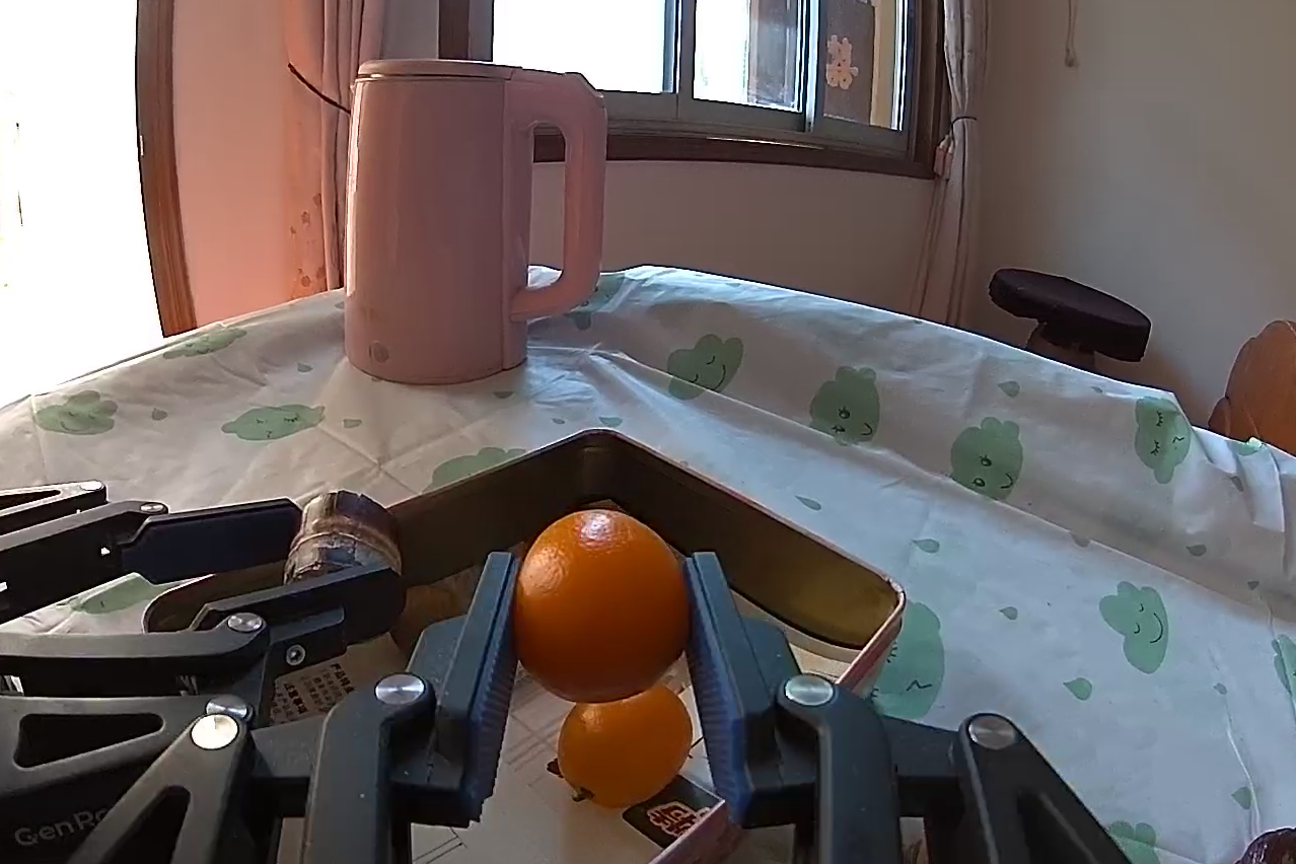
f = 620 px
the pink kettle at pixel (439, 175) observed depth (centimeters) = 36.3
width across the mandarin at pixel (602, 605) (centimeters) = 3.1
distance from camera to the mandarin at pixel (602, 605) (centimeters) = 10.3
